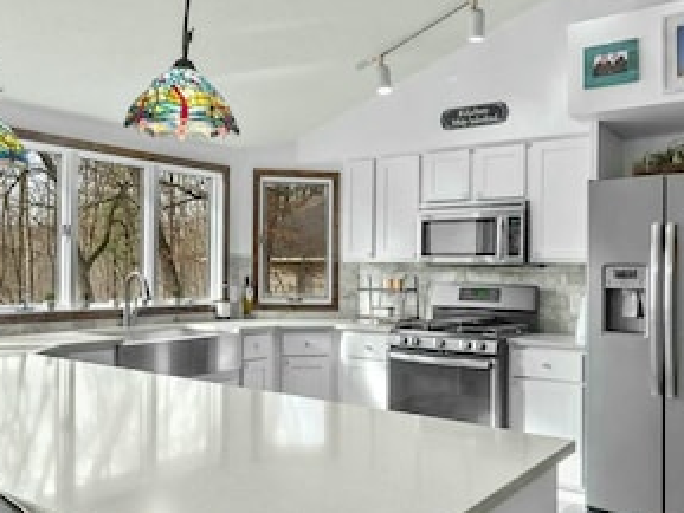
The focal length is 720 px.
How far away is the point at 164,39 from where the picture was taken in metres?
3.72

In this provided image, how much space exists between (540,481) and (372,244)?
375 centimetres

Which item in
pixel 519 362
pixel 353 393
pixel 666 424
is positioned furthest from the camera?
pixel 353 393

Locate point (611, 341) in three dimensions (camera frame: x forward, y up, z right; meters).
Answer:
(3.71, -0.43, 1.34)

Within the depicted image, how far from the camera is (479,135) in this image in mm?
4820

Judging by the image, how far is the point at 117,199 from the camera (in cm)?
485

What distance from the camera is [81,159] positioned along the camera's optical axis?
4581mm

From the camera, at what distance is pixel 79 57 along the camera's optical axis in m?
3.73

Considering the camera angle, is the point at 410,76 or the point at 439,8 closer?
the point at 439,8

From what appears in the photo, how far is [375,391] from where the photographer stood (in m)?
4.84

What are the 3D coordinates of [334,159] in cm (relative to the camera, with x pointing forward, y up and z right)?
(548, 73, -7)

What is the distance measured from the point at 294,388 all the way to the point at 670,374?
2.50 metres

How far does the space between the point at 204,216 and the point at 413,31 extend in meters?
2.08

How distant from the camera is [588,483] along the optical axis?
3.77 m

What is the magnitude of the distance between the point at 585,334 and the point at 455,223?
1.18 m

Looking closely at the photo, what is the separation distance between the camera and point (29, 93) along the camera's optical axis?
4.03m

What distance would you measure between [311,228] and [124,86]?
199cm

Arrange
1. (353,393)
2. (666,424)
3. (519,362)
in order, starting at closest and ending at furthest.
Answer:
(666,424)
(519,362)
(353,393)

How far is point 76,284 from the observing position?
4.50 m

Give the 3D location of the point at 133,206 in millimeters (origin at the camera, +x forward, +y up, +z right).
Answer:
(4969, 346, -1460)

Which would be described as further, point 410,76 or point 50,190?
point 410,76

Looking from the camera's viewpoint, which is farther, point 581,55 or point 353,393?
point 353,393

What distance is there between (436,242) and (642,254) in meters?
1.52
